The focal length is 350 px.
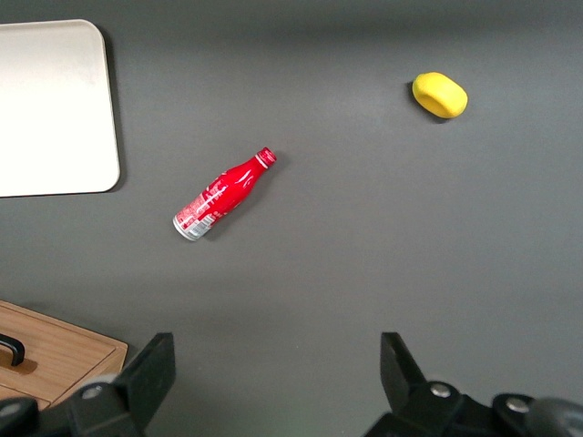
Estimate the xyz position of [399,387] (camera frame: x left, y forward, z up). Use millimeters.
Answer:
(-33, 110, -53)

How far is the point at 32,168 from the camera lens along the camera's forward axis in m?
0.582

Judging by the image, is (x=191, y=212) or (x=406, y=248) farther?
(x=406, y=248)

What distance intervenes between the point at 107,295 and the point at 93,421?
600 mm

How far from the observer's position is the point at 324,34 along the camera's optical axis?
547 mm

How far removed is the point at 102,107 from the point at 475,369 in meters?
0.769

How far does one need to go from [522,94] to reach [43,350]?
85.4 centimetres

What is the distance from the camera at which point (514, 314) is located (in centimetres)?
59.3

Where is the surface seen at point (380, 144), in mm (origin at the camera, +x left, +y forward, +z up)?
(-136, 565, 120)

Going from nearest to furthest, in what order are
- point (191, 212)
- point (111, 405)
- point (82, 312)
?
point (111, 405) → point (191, 212) → point (82, 312)

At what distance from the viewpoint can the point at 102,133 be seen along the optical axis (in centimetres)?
57.1

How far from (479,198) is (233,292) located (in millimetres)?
438

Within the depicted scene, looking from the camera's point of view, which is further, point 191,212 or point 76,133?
point 76,133

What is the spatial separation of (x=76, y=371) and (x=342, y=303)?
1.378 feet

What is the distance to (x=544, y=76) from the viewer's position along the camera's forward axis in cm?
54.6

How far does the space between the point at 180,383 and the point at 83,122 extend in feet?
1.570

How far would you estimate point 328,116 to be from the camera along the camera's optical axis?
22.12 inches

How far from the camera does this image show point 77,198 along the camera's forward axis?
23.14 inches

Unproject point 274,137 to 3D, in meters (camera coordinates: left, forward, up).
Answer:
(0.034, 0.568, 0.131)

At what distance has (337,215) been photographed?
0.580 meters

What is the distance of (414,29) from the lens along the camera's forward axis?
1.781ft

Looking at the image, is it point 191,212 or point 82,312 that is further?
point 82,312

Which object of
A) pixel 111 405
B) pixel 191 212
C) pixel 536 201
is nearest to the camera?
pixel 111 405
